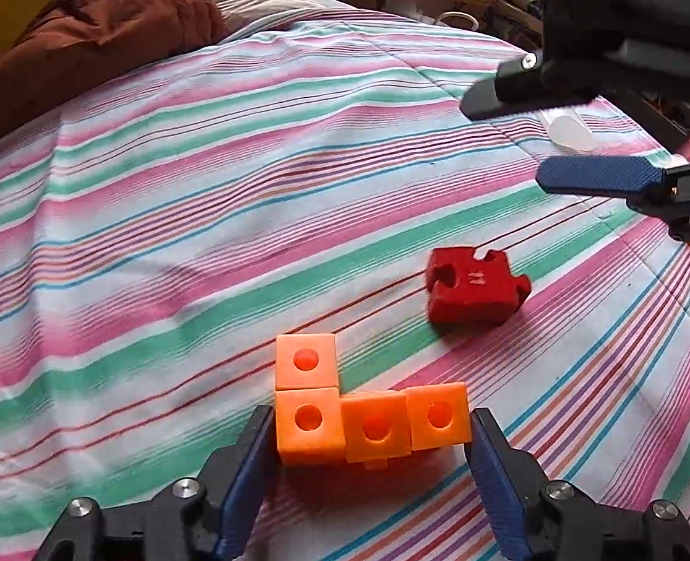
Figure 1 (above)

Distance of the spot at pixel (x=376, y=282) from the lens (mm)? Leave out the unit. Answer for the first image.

165

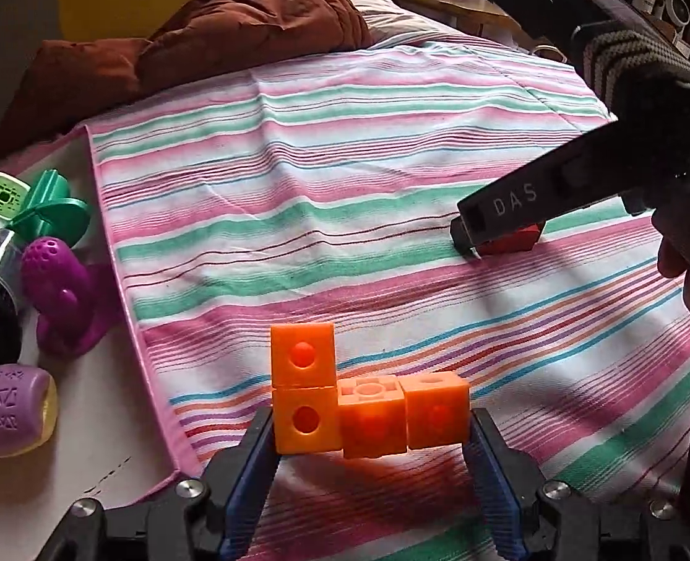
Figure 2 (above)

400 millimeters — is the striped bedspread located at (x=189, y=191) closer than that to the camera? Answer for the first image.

Yes.

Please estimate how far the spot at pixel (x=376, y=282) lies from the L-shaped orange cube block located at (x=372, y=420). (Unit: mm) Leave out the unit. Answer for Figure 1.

72

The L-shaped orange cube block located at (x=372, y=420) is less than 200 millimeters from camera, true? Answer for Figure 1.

Yes.

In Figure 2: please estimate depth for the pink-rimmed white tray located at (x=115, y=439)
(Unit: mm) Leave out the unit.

121

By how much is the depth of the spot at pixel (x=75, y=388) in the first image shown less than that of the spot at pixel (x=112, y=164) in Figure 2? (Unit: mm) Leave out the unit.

137

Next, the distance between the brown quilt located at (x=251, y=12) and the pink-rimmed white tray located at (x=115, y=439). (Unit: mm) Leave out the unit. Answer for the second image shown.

473

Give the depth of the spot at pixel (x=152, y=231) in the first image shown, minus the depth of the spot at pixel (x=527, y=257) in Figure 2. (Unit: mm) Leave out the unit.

-29

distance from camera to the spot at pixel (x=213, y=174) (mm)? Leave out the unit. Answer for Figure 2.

243

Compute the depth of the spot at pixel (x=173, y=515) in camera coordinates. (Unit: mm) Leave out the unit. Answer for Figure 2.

61

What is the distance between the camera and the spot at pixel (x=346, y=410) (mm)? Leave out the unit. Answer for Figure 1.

106

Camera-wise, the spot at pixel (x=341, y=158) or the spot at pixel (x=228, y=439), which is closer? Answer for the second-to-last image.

spot at pixel (x=228, y=439)

